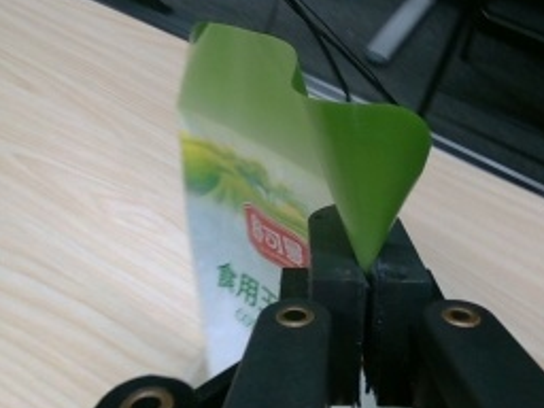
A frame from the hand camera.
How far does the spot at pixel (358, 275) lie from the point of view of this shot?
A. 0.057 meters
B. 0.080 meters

B

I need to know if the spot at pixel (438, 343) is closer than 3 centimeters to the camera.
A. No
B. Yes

A

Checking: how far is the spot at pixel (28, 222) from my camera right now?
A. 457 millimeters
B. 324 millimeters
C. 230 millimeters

B

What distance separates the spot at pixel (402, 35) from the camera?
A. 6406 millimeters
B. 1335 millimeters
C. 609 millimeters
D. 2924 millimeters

B

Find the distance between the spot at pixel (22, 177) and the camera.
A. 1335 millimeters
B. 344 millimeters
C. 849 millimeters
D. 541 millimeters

B

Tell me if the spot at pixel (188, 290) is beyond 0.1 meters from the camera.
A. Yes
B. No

A

